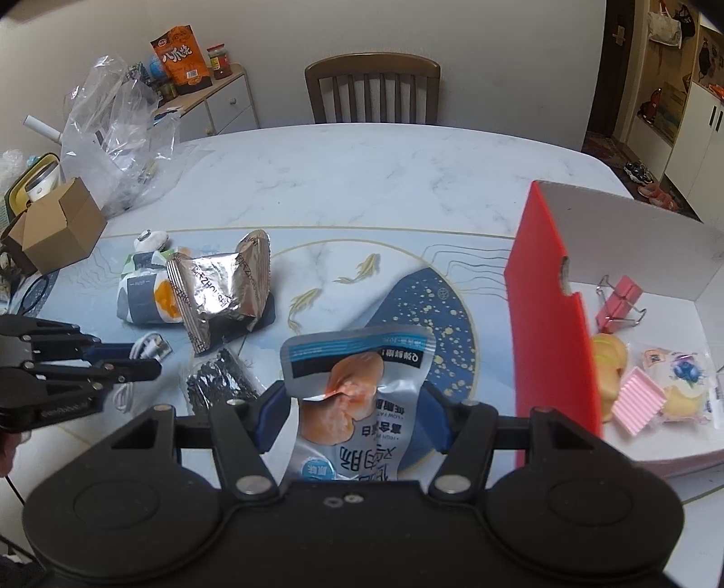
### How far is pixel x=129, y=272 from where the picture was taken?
About 29.8 centimeters from the camera.

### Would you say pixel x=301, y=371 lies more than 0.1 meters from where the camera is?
Yes

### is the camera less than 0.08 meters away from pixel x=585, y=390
No

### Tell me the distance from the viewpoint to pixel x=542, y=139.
101.3 centimeters or so.

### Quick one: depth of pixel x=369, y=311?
Its depth is about 29.3 centimeters.

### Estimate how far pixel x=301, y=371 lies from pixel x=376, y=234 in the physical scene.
About 24.7 centimeters, straight-line.

